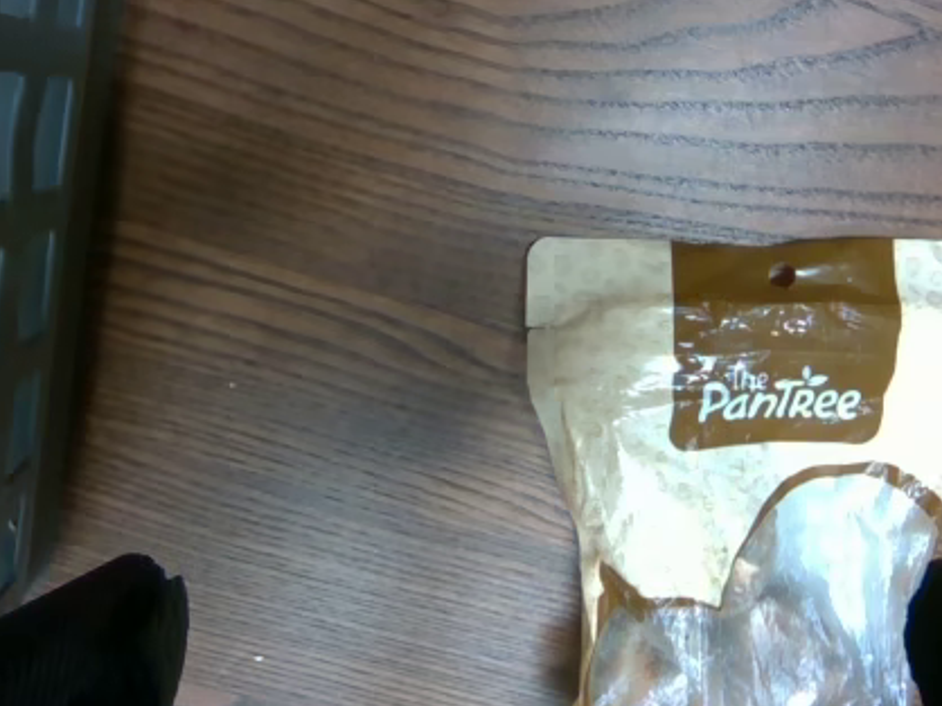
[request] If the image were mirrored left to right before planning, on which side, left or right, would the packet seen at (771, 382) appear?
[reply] left
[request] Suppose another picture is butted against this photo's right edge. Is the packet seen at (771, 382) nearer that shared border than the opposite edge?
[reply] yes
